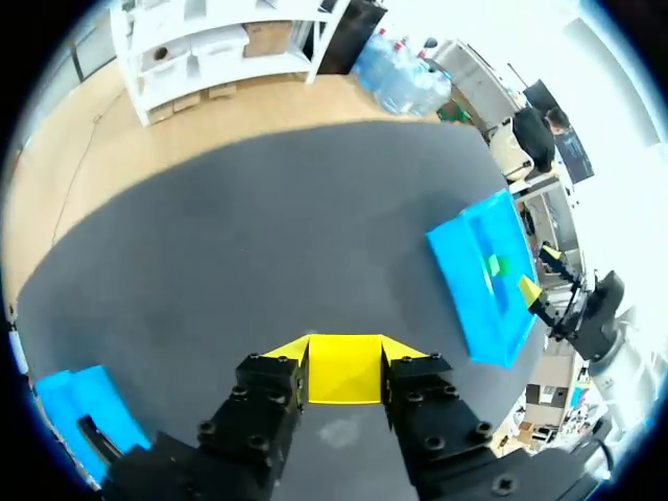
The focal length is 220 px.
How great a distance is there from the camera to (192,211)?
0.182m

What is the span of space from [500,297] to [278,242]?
0.391 meters

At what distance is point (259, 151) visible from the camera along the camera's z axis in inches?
8.54

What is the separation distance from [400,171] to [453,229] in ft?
0.372

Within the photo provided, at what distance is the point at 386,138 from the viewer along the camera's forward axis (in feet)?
0.960

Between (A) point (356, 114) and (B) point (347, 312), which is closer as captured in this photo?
(B) point (347, 312)

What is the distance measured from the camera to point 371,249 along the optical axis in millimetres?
249

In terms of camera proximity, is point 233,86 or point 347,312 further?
point 233,86

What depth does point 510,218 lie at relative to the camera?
0.950 ft

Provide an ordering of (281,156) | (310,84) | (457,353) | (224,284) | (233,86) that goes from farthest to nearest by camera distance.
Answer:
(310,84)
(233,86)
(457,353)
(281,156)
(224,284)

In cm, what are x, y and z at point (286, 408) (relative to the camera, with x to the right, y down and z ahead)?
(-2.1, 5.5, 6.3)

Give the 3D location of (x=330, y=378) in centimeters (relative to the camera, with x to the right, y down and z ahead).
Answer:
(-0.7, 6.1, 9.7)

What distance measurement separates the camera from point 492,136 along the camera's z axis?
49.04 inches

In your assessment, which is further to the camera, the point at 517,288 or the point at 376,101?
the point at 376,101

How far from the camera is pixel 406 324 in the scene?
0.251 meters

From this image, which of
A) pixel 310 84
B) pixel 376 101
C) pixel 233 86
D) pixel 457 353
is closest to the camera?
pixel 457 353

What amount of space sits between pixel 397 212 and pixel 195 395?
31.9 cm

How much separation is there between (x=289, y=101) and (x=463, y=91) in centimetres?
216.1

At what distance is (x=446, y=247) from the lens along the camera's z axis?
260mm

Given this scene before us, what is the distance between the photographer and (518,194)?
1.332 m

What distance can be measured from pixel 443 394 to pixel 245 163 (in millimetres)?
256

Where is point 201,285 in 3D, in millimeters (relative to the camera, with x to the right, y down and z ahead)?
(-136, 29, 177)

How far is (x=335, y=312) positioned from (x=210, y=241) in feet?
0.480
